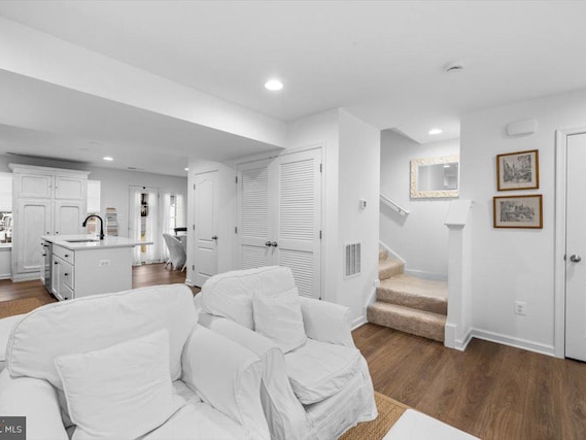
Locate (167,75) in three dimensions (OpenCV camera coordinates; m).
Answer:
(-1.08, -1.24, 2.54)

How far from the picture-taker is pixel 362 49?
2.17 m

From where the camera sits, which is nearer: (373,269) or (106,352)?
(106,352)

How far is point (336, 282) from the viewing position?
3213 millimetres

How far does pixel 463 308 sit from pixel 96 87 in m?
3.79

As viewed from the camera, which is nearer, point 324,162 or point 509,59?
point 509,59

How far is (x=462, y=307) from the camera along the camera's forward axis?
3.03 m

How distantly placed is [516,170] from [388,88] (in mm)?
1573

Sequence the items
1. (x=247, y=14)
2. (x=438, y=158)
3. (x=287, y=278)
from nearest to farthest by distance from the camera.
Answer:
(x=247, y=14), (x=287, y=278), (x=438, y=158)

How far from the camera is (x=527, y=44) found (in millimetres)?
2118

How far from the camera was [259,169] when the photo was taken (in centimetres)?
402

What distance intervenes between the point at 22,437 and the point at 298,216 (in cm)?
287

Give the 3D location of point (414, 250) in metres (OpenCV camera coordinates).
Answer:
(1.94, 0.49, 4.84)

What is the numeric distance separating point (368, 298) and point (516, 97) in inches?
103

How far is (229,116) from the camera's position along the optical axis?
309 centimetres

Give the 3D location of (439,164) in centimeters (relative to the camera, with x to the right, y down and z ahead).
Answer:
(222, -85, 463)

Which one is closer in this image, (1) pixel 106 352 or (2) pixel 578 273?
(1) pixel 106 352

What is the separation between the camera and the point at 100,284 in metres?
3.60

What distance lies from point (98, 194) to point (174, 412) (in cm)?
727

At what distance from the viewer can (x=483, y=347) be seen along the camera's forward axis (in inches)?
120

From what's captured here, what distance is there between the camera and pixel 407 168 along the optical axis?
4.97 m

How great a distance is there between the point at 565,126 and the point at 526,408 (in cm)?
248

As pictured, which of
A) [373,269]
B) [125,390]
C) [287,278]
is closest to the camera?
[125,390]
